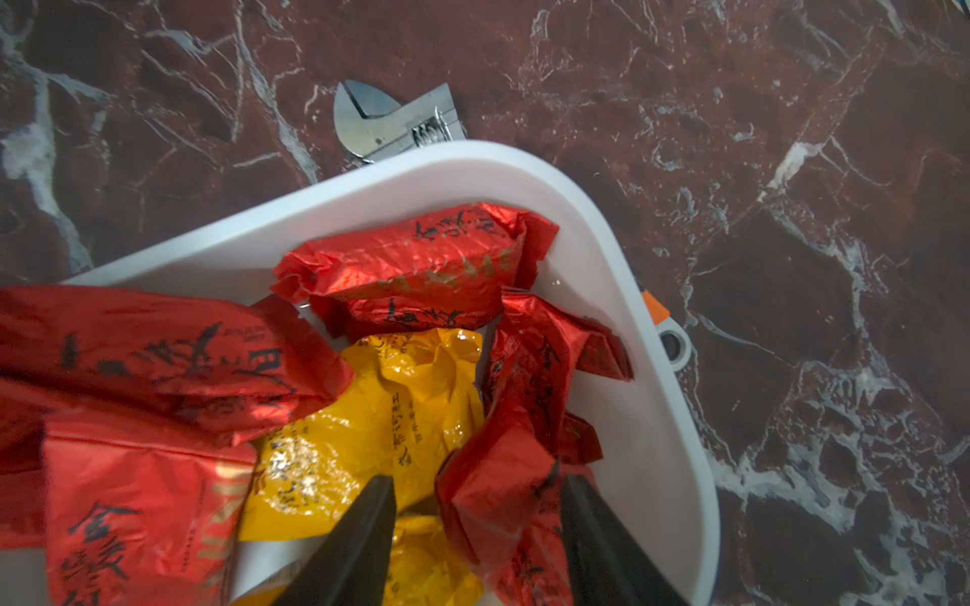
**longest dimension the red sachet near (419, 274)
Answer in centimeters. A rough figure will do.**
About 9 centimeters.

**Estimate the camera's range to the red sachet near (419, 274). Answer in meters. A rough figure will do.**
It's 0.11 meters away.

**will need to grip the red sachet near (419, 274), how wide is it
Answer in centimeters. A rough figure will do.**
That'd be about 4 centimeters.

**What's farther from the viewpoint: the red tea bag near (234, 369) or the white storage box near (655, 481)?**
The white storage box is deeper.

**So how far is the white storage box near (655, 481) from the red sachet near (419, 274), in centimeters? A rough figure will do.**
approx 10 centimeters

